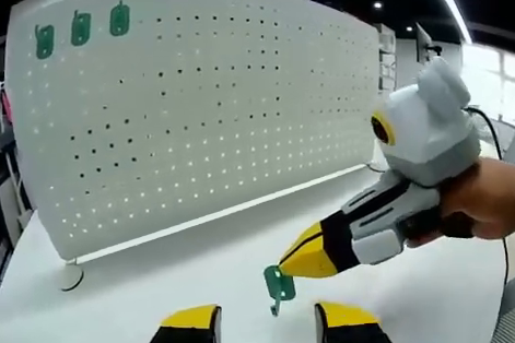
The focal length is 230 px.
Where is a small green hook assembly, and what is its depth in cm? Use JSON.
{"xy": [281, 285], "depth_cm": 18.5}
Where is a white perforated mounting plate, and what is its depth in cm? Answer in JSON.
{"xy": [230, 96], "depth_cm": 30.6}
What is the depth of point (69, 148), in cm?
20.7
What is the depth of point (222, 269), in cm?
27.0
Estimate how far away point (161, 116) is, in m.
0.265
